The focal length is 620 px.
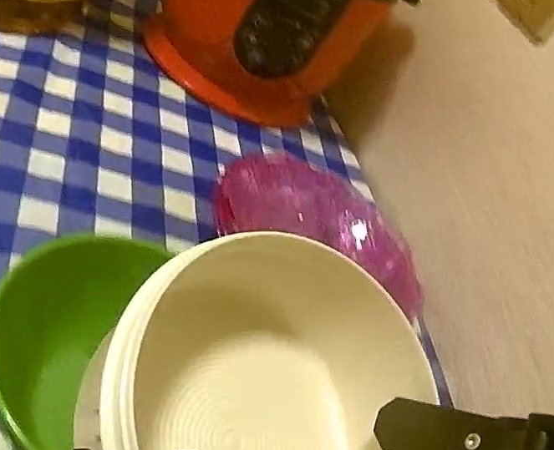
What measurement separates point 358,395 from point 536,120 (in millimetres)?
407

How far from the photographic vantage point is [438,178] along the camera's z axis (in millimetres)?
616

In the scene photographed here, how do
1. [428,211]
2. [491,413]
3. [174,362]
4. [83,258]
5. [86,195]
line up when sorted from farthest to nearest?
[428,211]
[491,413]
[86,195]
[83,258]
[174,362]

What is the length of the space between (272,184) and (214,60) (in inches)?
6.16

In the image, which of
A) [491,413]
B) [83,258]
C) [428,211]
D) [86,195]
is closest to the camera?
[83,258]

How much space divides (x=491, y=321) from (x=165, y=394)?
1.319ft

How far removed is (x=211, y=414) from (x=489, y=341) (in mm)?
383

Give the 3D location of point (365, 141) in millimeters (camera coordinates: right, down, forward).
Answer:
(106, -99, 725)

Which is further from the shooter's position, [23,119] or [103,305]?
[23,119]

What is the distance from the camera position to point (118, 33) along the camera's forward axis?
2.074ft

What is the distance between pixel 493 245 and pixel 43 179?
382mm

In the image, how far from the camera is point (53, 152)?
456 millimetres

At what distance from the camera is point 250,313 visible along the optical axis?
8.14 inches

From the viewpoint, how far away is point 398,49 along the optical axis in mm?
708

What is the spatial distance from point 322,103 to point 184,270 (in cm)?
62.8

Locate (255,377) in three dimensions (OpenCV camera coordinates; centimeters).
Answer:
(-0.7, 5.2, 20.7)

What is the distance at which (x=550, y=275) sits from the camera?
480 mm

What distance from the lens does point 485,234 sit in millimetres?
551

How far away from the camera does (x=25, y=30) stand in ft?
1.775

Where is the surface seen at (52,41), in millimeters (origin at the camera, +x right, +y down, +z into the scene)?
(-209, -185, 560)

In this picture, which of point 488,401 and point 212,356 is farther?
point 488,401

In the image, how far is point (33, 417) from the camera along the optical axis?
28.3 cm

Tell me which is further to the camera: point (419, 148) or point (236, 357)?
point (419, 148)
